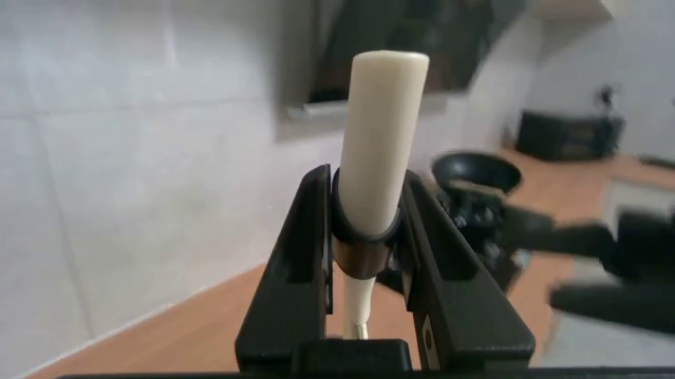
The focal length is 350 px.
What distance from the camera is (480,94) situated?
1.528 meters

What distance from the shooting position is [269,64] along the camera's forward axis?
30.04 inches

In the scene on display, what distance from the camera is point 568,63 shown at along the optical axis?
76.96 inches

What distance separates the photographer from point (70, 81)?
0.497m

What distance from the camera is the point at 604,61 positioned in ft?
6.058

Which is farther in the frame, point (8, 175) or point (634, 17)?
point (634, 17)

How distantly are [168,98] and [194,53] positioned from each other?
0.097 m

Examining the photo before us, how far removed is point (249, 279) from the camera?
0.803 meters

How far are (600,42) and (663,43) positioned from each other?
25.6 centimetres

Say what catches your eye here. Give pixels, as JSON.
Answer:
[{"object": "white knife", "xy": [385, 127]}]

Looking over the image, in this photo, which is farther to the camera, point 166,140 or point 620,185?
point 620,185

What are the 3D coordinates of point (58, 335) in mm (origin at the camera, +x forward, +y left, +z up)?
(586, 488, -255)

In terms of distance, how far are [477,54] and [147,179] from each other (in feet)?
3.188

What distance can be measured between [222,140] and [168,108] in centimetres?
13.2

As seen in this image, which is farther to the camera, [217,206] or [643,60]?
[643,60]

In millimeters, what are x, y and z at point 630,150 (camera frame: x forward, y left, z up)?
(1850, -1600, 214)

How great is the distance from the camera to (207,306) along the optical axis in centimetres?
69.6

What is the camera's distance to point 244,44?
2.289 ft
